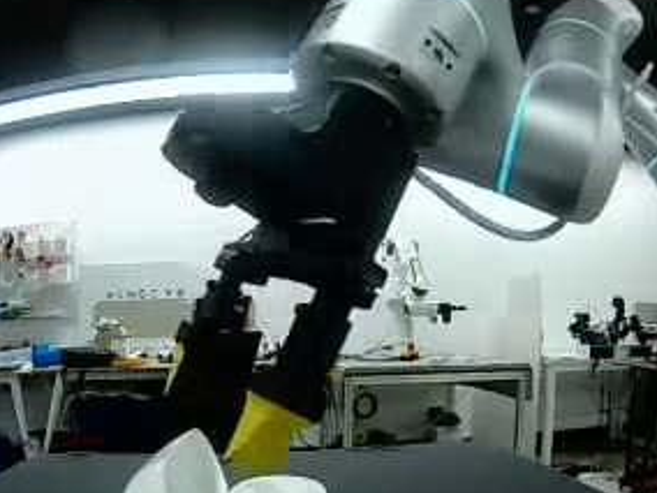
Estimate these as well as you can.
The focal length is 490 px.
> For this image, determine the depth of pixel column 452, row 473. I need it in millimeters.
approx. 512 millimeters
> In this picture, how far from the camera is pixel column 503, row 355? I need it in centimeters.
approx. 292.4 centimeters
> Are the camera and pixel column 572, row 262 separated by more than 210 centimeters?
yes
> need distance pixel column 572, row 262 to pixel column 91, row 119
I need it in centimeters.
approx. 366.5 centimeters
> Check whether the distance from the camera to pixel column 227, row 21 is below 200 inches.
yes
